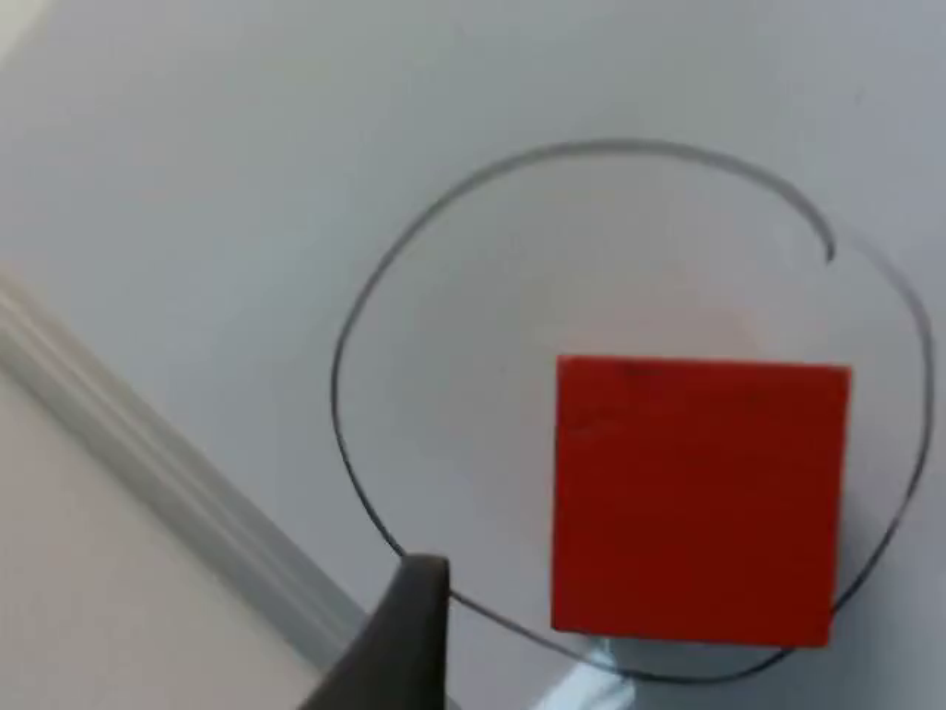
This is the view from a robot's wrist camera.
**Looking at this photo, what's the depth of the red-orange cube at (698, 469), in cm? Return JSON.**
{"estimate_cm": 15.6}

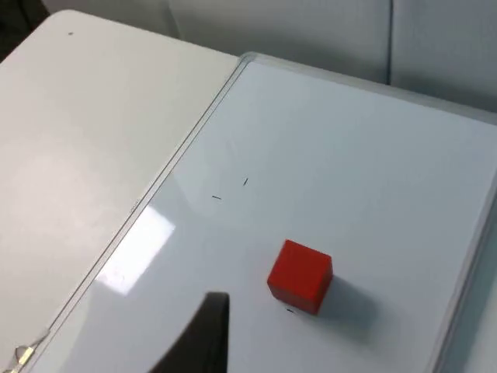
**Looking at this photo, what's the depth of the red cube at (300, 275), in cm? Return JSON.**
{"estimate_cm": 45.2}

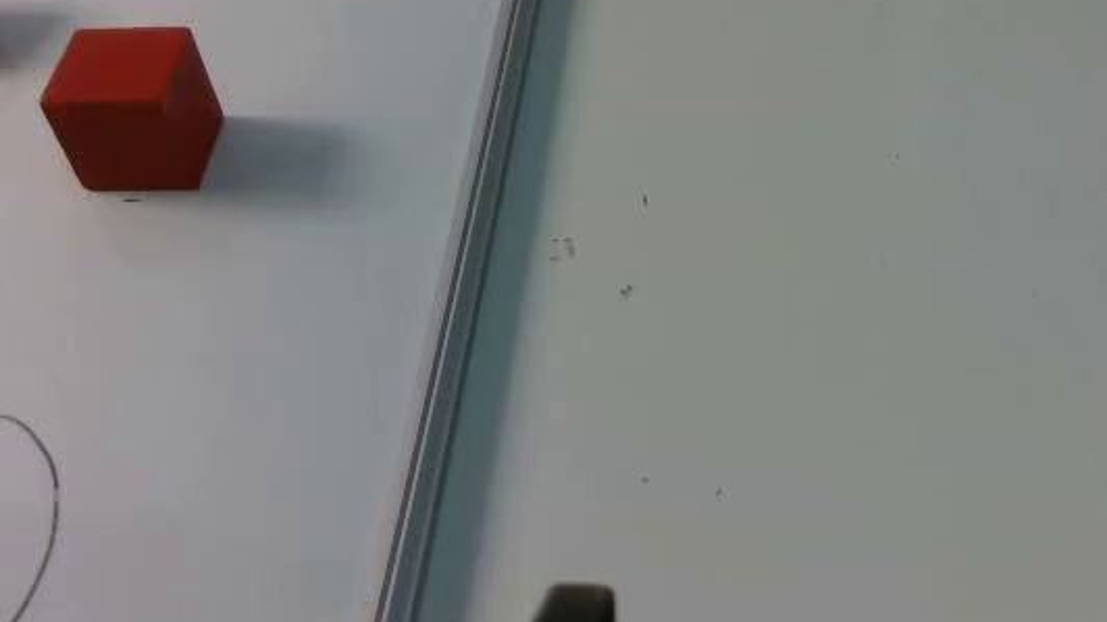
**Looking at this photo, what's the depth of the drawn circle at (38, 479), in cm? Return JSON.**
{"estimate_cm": 45.9}

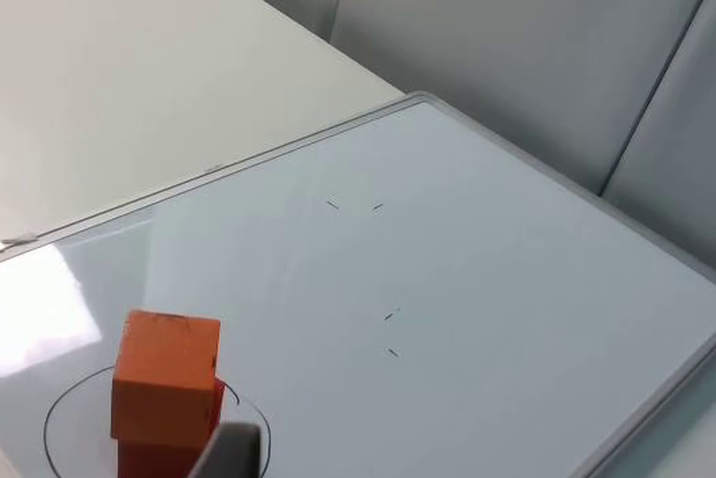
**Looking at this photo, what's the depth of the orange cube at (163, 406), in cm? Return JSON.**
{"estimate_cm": 41.7}

